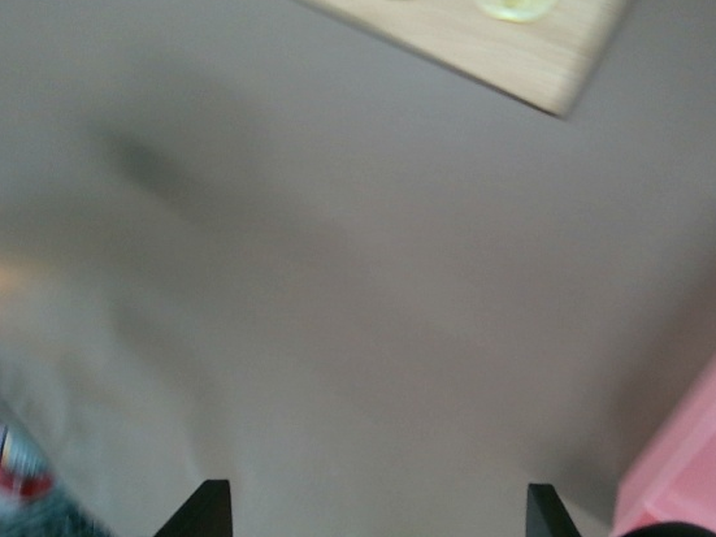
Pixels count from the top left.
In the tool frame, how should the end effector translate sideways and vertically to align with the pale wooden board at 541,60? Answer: right 12.8 cm and up 25.3 cm
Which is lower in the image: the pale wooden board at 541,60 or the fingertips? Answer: the fingertips
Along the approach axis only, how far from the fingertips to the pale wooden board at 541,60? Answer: roughly 32.5 cm
